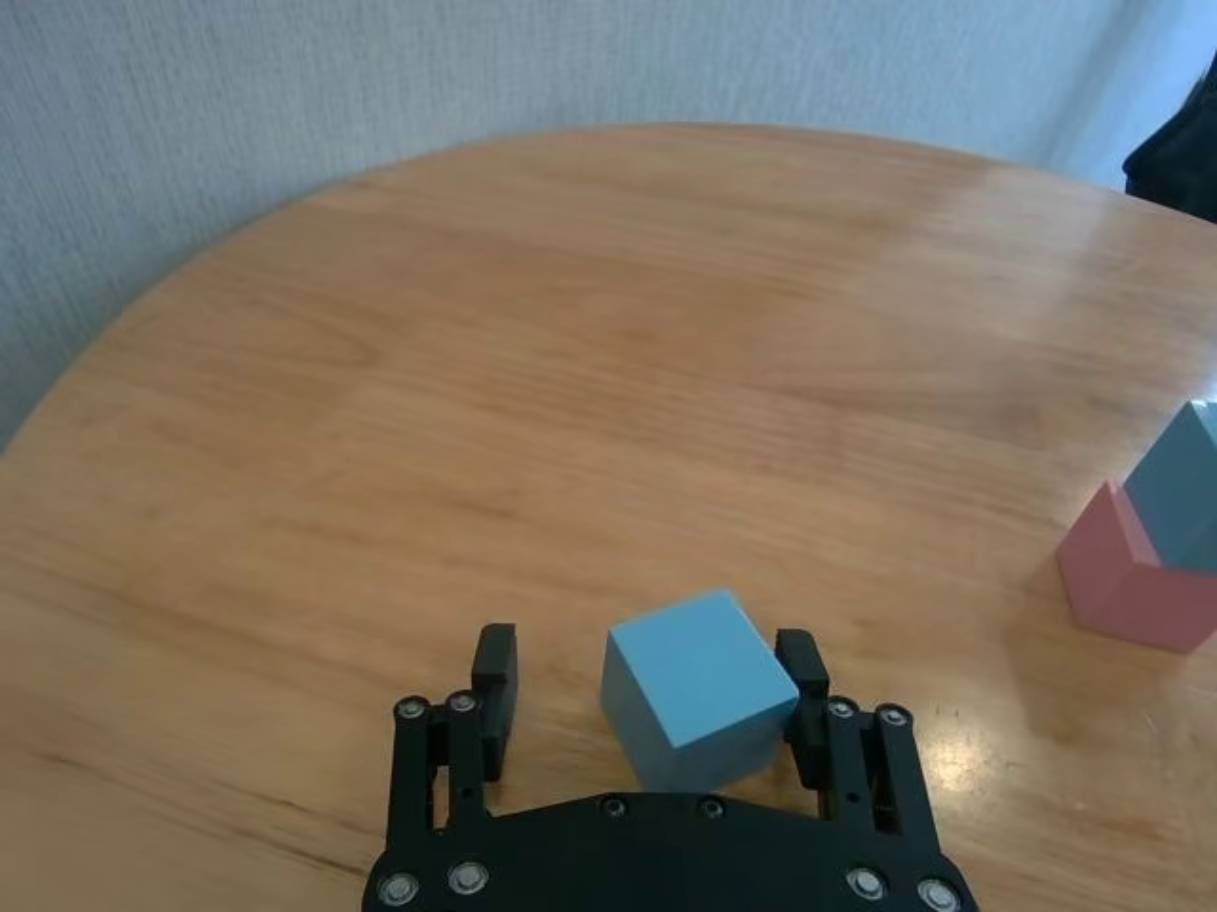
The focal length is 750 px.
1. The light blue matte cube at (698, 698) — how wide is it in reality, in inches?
Roughly 1.5 inches
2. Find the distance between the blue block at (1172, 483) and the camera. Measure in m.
Roughly 0.182 metres
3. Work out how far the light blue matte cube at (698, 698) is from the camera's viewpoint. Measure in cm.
Roughly 14.8 centimetres
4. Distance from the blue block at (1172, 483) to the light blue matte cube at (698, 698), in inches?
Roughly 5.2 inches
